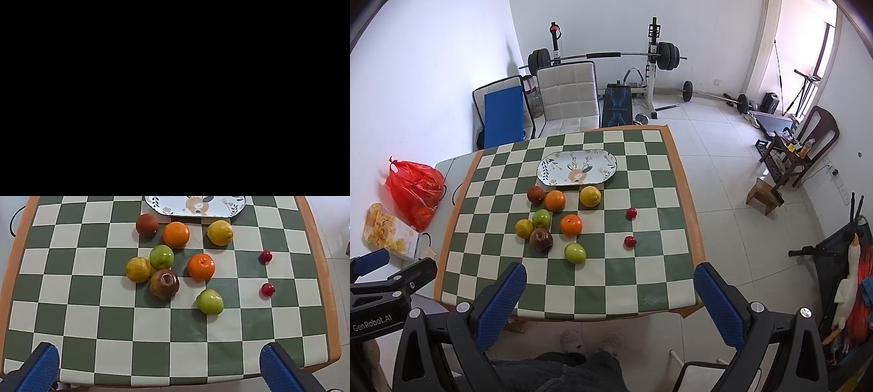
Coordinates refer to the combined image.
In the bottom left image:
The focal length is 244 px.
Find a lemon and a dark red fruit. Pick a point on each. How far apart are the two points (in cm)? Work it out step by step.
Lemon: pixel (219, 232), depth ~ 55.4 cm
Dark red fruit: pixel (147, 225), depth ~ 56.2 cm
Gap in the image plane ~ 17.1 cm
Depth gap = 56.2 - 55.4 = 0.8 cm
Distance = sqrt(gap in the image plane**2 + depth gap**2) = sqrt(17.1**2 + 0.8**2) = 17.1 cm
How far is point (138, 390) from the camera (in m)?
1.121
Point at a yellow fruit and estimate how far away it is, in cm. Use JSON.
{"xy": [138, 269], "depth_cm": 53.2}
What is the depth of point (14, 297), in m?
0.540
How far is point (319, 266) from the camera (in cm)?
55.7
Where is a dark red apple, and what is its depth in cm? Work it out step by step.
Pixel: (164, 284)
Opposite edges: (155, 296), (173, 272)
Apparent size = sqrt((173 - 155)**2 + (296 - 272)**2) = 30 px
Physical size ~ 6.5 cm
Distance from the camera = focal length * physical size / apparent size = 244 * 6.5 / 30 = 52.9 cm
